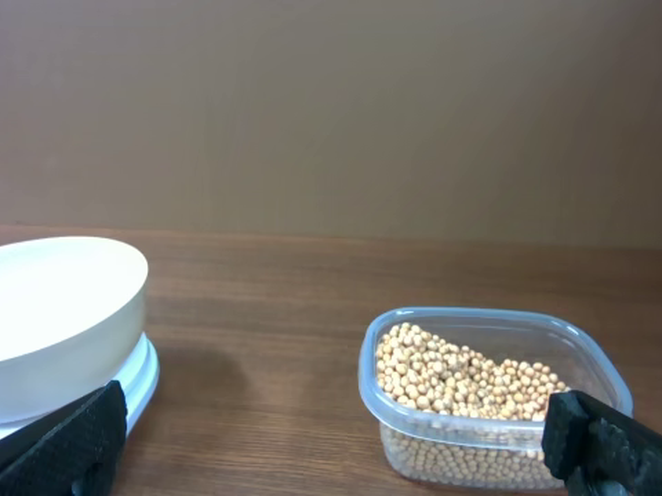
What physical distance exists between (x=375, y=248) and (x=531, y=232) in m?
0.22

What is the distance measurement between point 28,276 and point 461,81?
490mm

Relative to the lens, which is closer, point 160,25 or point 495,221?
point 160,25

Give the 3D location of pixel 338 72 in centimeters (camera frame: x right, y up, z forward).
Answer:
(1.0, 21.4, 54.2)

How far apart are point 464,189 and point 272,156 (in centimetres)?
25.9

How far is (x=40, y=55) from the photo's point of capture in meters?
0.57

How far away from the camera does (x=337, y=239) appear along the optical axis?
0.63 meters

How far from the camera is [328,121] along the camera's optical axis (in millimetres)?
570

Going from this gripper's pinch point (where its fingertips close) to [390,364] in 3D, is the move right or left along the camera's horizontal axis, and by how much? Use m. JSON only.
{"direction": "right", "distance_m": 0.037}

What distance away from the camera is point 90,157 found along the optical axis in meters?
0.62

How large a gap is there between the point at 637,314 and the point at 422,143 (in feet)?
1.02

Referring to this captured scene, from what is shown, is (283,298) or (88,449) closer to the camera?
(88,449)

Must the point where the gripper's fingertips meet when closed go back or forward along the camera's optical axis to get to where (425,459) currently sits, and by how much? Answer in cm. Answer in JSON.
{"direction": "forward", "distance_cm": 16.9}

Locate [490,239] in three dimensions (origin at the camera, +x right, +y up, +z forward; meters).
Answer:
(0.224, 0.013, 0.620)

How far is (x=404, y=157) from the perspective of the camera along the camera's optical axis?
0.58 metres

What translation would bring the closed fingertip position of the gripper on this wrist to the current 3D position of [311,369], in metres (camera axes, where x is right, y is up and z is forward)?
(-0.019, -0.070, 0.292)

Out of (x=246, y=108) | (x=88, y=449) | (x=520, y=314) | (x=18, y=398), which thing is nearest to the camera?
(x=88, y=449)

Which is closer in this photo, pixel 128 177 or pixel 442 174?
pixel 442 174

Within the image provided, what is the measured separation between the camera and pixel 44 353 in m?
0.25

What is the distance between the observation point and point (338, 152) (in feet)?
1.92

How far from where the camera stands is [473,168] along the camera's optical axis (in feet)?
1.90

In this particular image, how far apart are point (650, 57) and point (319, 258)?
45.5 cm

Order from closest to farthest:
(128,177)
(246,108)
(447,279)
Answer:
(447,279) → (246,108) → (128,177)

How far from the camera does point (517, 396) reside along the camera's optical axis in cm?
30.8

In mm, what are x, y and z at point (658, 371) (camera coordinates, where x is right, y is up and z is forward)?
(287, -108, 380)

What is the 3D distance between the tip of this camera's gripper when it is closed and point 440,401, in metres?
0.19

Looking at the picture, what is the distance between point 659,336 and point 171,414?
452mm
